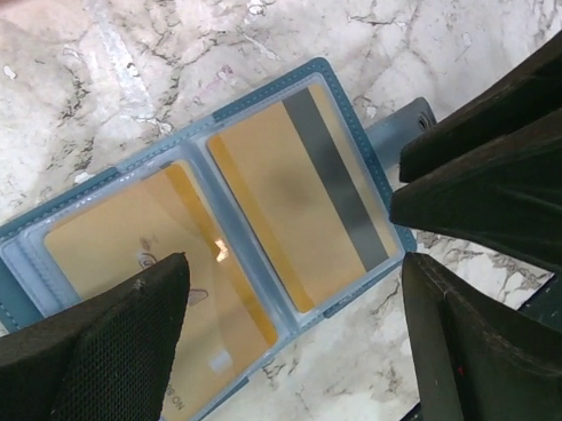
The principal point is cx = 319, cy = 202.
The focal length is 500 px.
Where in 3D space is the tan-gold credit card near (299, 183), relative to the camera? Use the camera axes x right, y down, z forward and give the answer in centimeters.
(-0.9, -0.8, 21.2)

